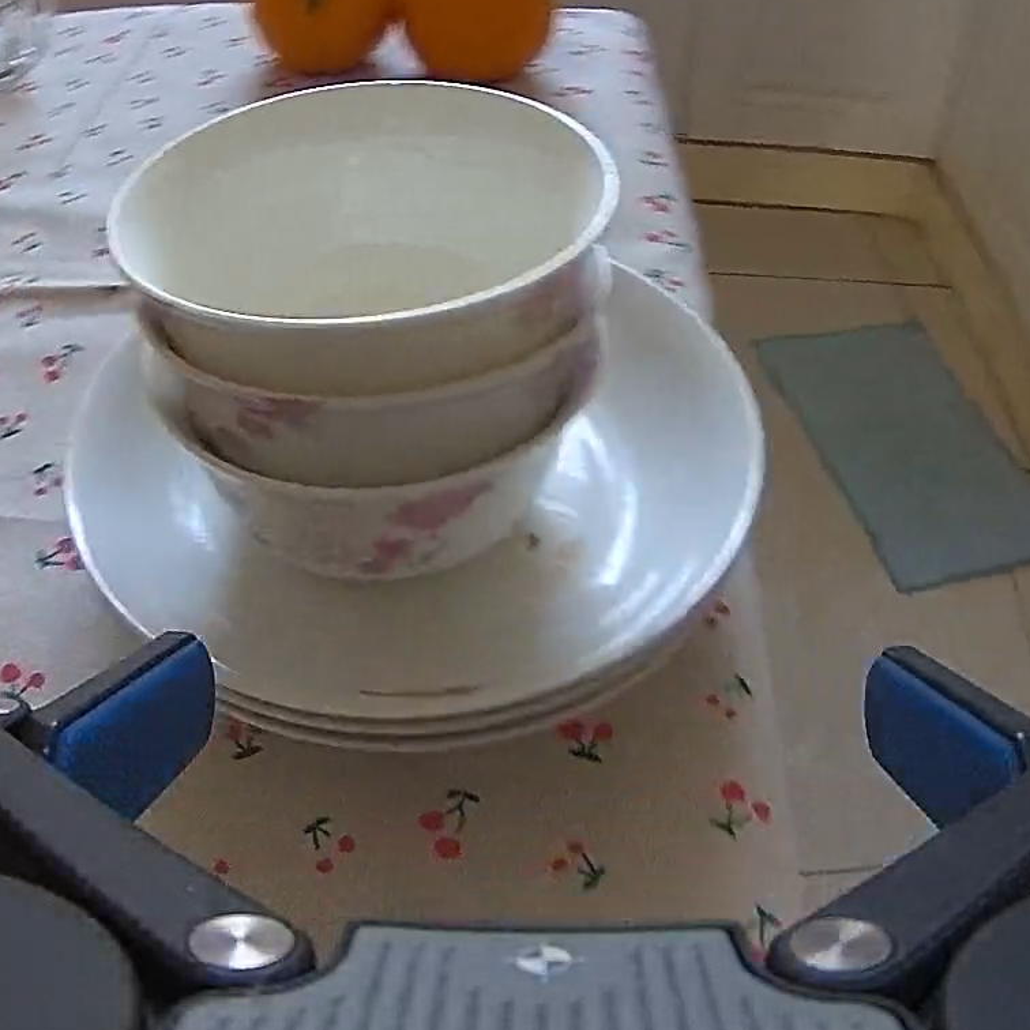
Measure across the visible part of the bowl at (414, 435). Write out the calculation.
Physical size ≈ 8.0 cm
Opposite edges: (179, 393), (563, 403)
Size in pixels = √((563 - 179)² + (403 - 393)²) = 384 px
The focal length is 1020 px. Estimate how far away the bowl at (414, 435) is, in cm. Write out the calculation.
Depth = focal length · physical size / size in pixels = 1020 · 8.0 / 384 = 21.2 cm
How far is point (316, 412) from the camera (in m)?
0.188
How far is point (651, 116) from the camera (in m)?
0.485
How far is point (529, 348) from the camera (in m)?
0.198
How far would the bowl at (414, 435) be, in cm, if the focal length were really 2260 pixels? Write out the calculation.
Depth = focal length · physical size / size in pixels = 2260 · 8.0 / 384 = 47.1 cm
